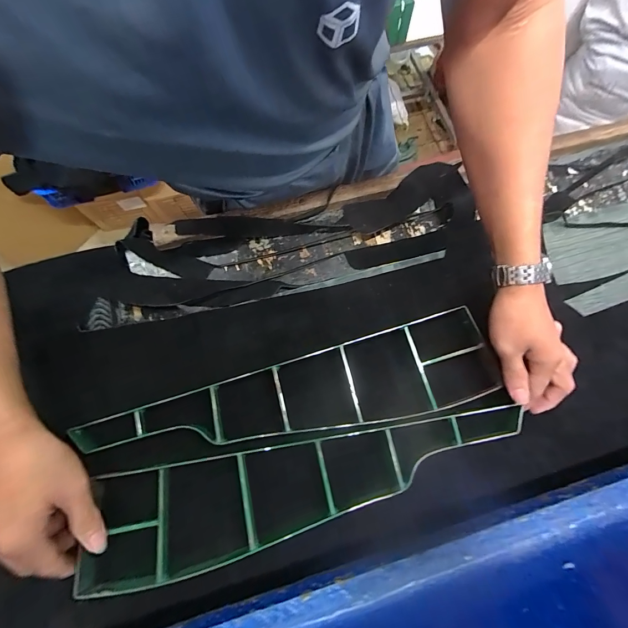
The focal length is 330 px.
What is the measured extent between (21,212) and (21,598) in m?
1.446

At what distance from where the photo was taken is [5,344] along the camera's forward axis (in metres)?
0.334

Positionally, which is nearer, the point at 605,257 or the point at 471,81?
the point at 471,81

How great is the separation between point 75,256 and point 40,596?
0.388 m

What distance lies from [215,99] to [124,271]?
342 millimetres

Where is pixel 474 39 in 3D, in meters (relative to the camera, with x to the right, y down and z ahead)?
(0.134, -0.230, 0.263)

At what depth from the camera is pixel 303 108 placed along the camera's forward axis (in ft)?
0.858

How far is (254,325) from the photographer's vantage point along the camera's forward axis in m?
0.441

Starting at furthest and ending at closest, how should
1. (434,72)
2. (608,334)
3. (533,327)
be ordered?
1. (434,72)
2. (608,334)
3. (533,327)

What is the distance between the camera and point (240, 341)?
43.7 cm

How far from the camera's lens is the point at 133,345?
43.4cm

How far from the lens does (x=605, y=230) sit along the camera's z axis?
1.529 feet

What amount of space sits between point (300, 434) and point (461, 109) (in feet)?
1.208

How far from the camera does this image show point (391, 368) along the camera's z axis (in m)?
0.407

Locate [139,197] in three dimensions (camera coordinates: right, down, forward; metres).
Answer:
(-0.753, -0.507, 1.403)

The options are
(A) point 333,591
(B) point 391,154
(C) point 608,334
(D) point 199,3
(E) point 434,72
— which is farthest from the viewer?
(E) point 434,72

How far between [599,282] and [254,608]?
548 mm

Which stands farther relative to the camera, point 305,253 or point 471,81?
point 305,253

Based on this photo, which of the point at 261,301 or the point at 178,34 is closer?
the point at 178,34

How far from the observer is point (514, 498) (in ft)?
1.271

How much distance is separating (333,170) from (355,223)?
0.081 metres

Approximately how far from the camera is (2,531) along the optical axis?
293 mm

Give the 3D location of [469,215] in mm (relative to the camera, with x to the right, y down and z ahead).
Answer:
(237, -152, 491)
